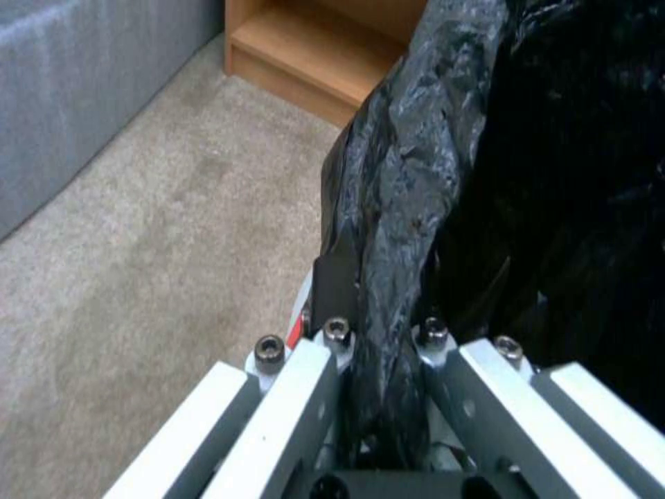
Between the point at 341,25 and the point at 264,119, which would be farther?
the point at 341,25

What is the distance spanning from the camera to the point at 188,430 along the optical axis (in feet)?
0.229

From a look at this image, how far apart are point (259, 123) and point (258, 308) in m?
0.320

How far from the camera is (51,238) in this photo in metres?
0.432

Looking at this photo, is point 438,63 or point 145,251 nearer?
point 438,63

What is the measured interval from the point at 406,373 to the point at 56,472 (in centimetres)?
38.3

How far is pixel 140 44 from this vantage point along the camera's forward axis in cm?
53.5

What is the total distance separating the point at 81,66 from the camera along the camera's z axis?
17.22 inches

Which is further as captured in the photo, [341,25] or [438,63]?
[341,25]

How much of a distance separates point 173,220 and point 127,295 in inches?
4.26

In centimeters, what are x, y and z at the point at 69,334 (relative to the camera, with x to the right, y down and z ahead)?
(-29.9, 7.4, 38.1)

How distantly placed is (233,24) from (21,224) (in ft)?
1.471

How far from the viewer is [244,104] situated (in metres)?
0.677

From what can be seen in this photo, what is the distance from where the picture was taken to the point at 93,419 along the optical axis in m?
0.345

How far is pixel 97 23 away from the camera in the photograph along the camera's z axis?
1.466ft

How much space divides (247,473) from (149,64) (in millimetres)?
647

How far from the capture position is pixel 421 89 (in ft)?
0.363

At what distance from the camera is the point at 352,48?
0.763 metres

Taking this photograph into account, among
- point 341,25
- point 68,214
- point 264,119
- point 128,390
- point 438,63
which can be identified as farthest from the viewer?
point 341,25

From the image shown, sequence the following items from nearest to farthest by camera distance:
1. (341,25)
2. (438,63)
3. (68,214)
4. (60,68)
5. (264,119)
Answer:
(438,63), (60,68), (68,214), (264,119), (341,25)

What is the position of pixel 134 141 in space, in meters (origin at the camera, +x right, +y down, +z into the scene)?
(-0.325, -0.132, 0.555)

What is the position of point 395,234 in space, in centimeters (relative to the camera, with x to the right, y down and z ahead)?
(1.9, -0.3, 10.0)

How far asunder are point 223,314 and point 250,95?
0.398 metres
